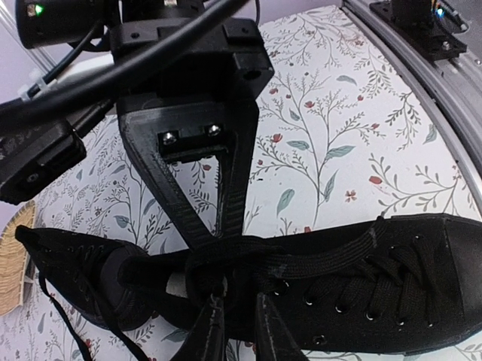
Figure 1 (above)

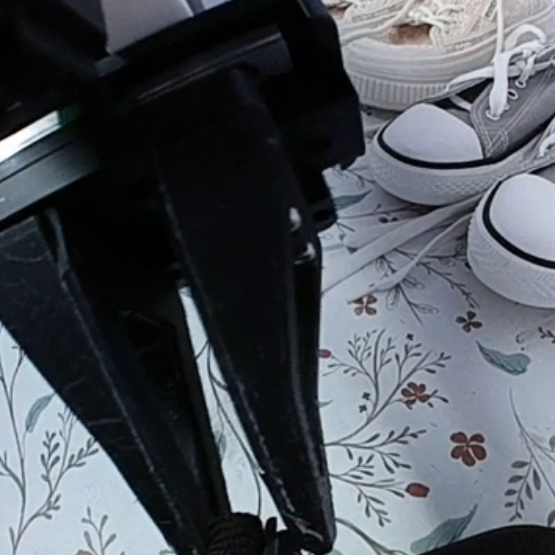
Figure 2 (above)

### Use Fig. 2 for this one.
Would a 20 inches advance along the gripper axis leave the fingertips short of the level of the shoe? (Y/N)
N

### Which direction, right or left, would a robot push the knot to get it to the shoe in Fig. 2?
right

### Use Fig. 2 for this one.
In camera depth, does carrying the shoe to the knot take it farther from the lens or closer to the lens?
closer

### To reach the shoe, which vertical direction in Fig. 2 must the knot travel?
up

